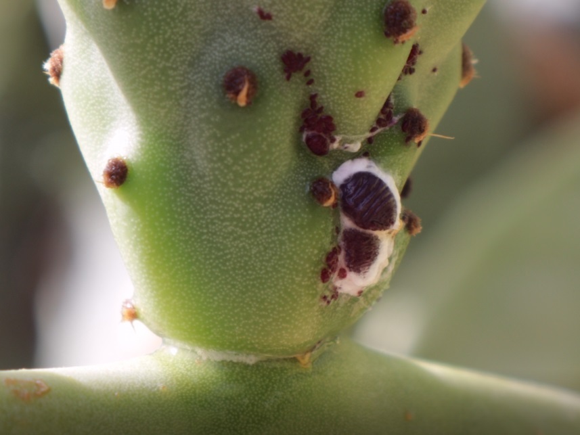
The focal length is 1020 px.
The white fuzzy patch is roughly 4 millimeters across.
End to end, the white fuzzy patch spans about 10 millimeters.
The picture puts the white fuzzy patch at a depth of 77 millimeters.
